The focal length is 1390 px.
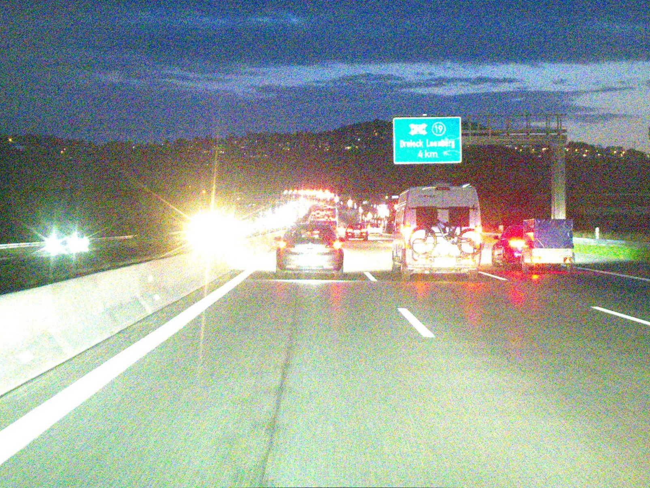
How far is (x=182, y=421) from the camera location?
35.0 ft

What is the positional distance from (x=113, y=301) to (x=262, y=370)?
4.49 m

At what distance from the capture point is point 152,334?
18638mm

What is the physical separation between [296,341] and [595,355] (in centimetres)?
393

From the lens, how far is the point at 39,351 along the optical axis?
1356 cm

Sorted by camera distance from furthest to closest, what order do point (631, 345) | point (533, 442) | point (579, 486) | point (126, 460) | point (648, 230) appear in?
point (648, 230) → point (631, 345) → point (533, 442) → point (126, 460) → point (579, 486)

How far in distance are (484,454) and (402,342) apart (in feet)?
28.5

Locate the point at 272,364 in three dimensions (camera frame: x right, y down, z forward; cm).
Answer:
(-56, 129, 1499)

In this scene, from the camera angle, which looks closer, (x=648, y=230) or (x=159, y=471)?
(x=159, y=471)

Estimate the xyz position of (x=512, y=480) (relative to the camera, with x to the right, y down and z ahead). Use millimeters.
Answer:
(1129, 1411, 8380)

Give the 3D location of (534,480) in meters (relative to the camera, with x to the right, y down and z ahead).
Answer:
(1.26, 1.41, 8.38)

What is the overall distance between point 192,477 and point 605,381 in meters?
6.37

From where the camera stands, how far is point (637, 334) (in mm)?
19271

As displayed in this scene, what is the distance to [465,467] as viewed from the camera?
878 centimetres

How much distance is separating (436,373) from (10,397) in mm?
4629

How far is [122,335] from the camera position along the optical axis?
58.4 feet

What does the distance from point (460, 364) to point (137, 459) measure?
6.86 meters

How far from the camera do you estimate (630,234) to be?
64419 mm

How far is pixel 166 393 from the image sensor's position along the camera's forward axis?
40.9ft

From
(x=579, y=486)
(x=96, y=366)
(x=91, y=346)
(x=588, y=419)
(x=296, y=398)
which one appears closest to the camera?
(x=579, y=486)

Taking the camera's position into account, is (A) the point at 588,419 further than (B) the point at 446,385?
No

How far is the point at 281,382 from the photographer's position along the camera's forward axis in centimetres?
1343

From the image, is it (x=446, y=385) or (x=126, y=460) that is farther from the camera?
(x=446, y=385)
